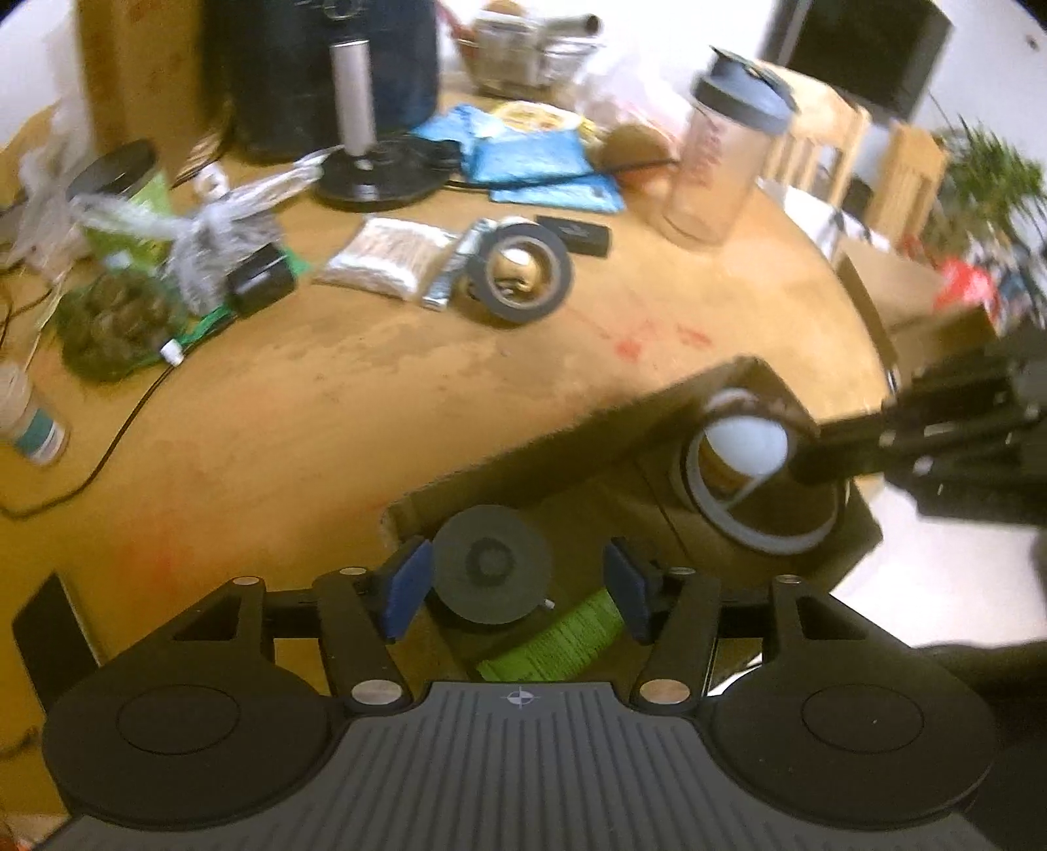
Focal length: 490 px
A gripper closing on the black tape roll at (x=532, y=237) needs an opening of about 7 centimetres.
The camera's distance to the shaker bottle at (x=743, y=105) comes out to 30 centimetres.
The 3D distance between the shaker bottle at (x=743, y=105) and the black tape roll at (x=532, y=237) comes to 22 centimetres.
